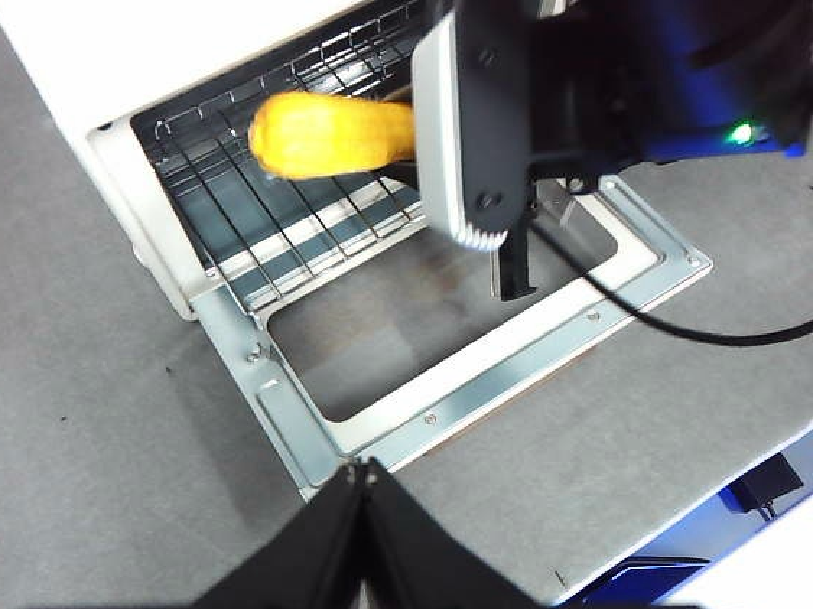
fingertip approach offset of the corn ... 127mm
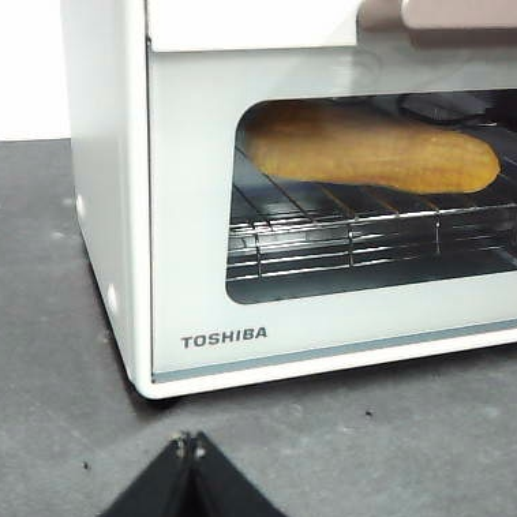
fingertip approach offset of the oven ... 147mm
